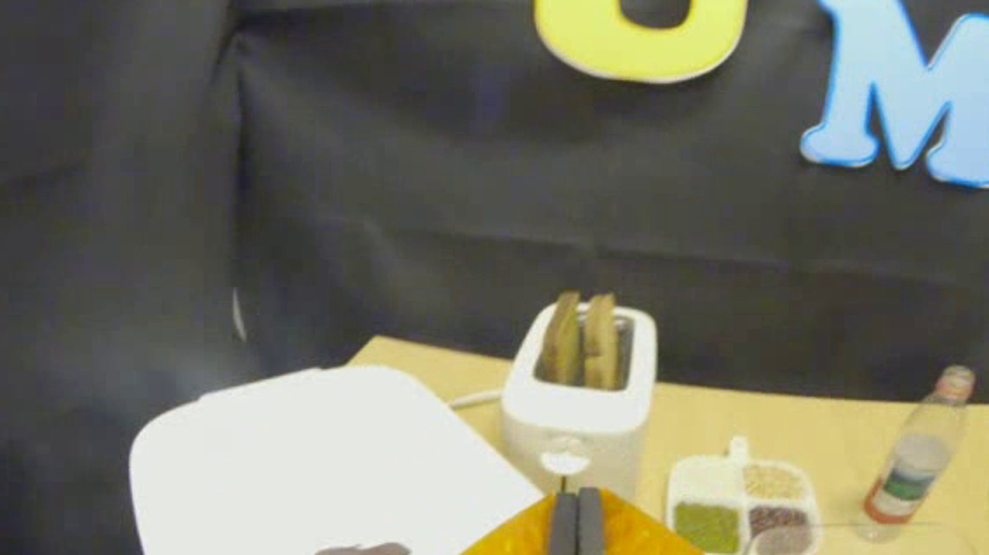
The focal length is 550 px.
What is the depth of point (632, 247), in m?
0.85
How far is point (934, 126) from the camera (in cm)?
70.6
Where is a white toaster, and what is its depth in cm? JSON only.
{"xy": [570, 425], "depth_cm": 46.9}
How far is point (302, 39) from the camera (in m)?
0.78
